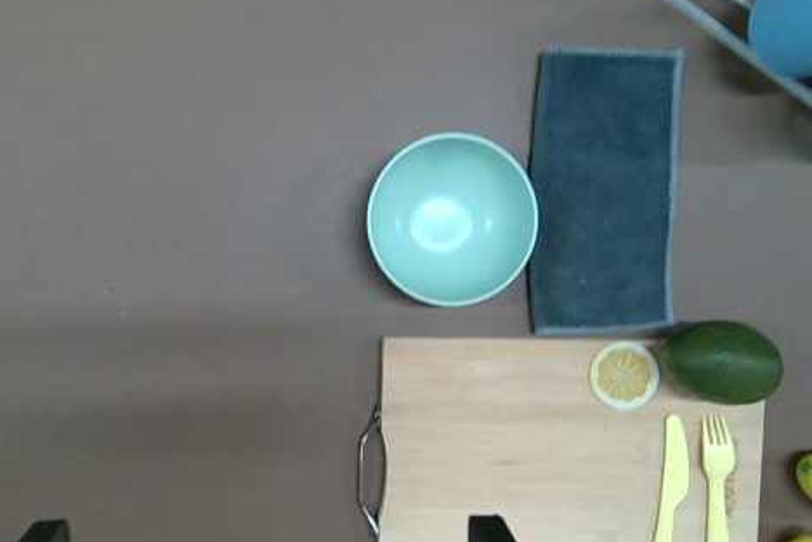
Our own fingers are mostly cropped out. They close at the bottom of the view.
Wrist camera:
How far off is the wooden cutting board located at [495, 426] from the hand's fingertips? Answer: 44.4cm
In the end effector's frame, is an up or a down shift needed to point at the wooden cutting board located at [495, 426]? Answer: down
